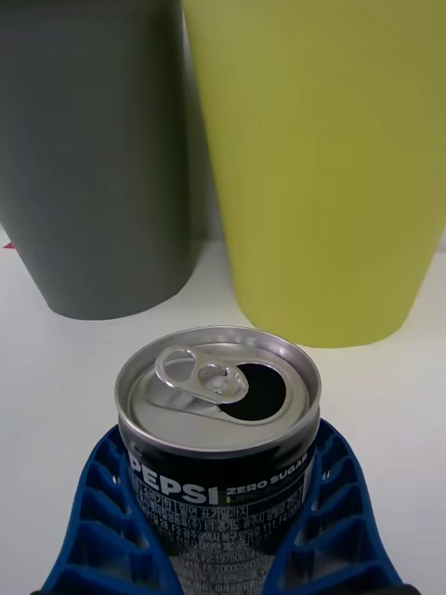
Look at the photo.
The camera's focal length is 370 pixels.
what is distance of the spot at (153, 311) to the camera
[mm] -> ~327 millimetres
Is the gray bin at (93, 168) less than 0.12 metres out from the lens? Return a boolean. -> false
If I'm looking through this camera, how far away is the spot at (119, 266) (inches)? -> ~12 inches
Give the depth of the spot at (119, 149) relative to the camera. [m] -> ~0.25 metres
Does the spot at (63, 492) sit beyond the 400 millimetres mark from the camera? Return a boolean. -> false
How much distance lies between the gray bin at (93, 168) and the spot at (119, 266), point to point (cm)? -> ~8 centimetres
